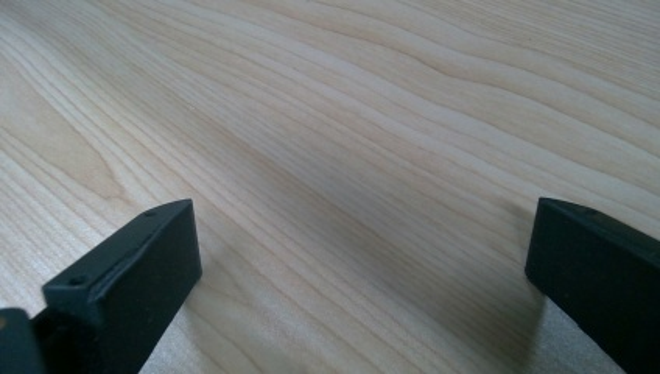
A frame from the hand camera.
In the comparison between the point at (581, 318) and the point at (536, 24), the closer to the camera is the point at (581, 318).
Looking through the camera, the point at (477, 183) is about 109 millimeters away.
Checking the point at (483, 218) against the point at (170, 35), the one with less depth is the point at (483, 218).
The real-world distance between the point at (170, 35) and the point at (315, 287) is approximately 118 millimeters.
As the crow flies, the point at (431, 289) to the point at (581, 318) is 34 millimeters.
